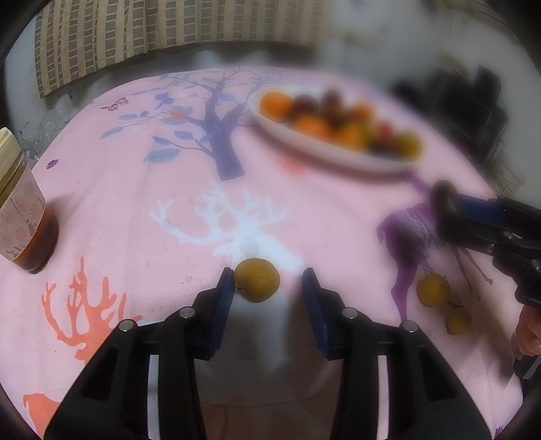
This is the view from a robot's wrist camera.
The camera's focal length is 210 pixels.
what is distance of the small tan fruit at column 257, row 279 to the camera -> 108 mm.
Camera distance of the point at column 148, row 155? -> 194 mm.
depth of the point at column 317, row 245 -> 145 mm.
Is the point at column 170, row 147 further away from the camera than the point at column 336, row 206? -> Yep.
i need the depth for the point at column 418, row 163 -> 184 mm.
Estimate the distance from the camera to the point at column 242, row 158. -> 200 mm.
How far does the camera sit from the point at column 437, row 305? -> 110 mm.
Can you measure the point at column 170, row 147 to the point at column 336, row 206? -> 188 mm.
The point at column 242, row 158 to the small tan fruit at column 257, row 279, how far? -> 133 mm.
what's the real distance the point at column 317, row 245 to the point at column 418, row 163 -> 163 mm.
